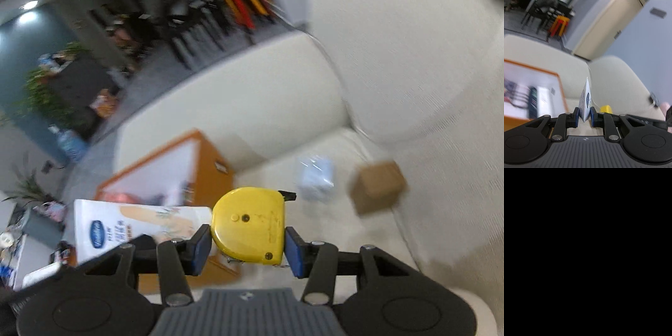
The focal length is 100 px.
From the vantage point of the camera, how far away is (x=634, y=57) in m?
0.712

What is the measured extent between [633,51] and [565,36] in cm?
181.8

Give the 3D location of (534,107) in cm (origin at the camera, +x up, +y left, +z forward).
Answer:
(-8.3, 18.8, 29.2)

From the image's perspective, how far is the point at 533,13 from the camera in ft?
4.254

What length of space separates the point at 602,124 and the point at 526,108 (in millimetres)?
282

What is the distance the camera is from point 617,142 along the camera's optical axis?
2.11 inches

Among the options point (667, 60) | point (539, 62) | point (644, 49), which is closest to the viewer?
point (539, 62)

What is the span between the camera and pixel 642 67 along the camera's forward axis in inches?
25.25

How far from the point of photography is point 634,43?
737mm

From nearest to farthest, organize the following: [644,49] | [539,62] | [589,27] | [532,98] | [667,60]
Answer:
[532,98]
[539,62]
[667,60]
[644,49]
[589,27]

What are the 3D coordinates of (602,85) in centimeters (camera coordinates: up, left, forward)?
(-0.7, -8.6, 56.3)

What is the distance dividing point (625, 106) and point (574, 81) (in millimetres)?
303

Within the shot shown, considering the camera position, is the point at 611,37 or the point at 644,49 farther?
the point at 611,37

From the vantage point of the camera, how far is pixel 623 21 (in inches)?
66.36

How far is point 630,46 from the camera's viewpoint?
0.772 metres

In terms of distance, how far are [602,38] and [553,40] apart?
1098 millimetres

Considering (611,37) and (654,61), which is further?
(611,37)

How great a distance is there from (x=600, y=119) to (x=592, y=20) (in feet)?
6.305

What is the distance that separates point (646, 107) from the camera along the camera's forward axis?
1.241ft

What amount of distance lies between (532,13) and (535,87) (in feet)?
6.407

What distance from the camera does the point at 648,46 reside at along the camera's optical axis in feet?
2.043

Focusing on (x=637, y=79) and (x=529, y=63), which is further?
(x=637, y=79)

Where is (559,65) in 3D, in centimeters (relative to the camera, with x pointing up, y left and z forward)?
(10.1, 15.0, 48.4)
